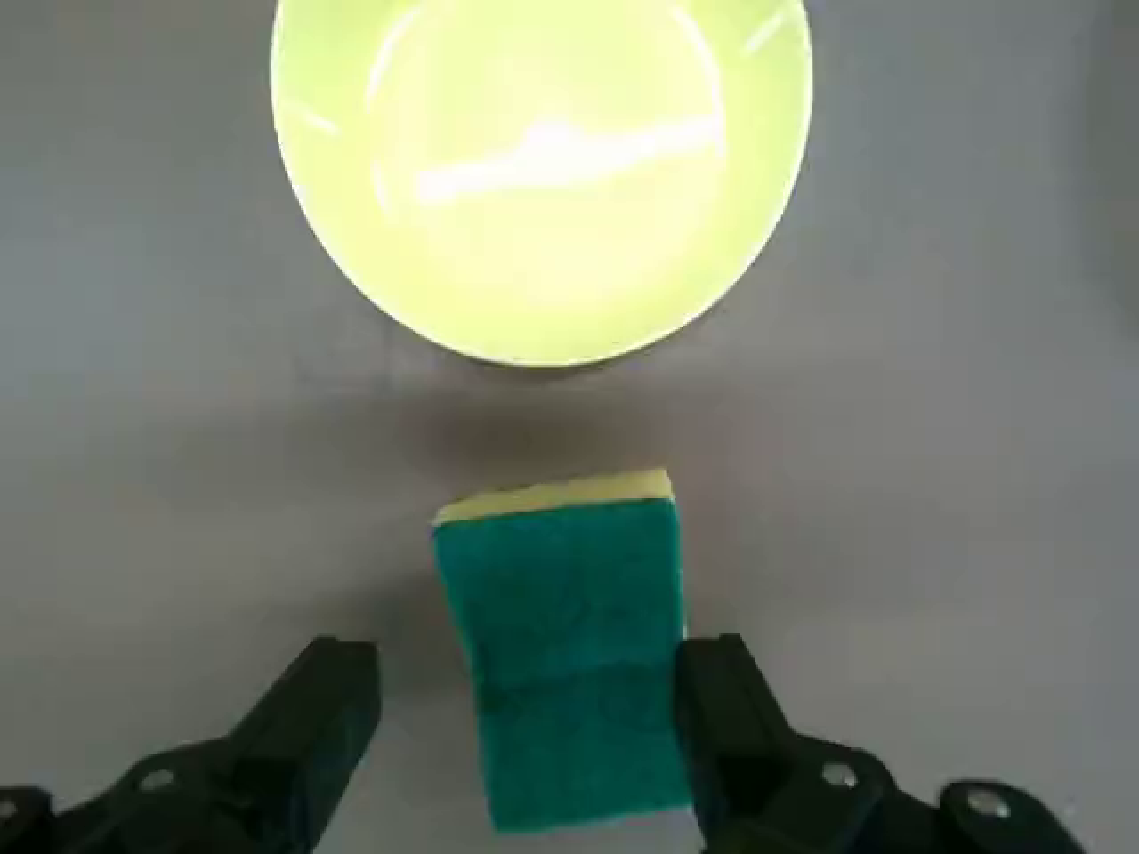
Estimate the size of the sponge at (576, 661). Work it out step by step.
True size ≈ 10.1 cm
Opposite edges: (547, 485), (603, 817)
Size in pixels = sqrt((603 - 547)^2 + (817 - 485)^2) = 337 px
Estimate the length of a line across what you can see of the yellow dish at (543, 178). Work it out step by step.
True size ≈ 11.2 cm
Opposite edges: (292, 183), (792, 183)
Size in pixels = 792 - 292 = 500 px
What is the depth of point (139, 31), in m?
0.188
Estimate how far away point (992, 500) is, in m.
0.218
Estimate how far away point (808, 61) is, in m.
0.151
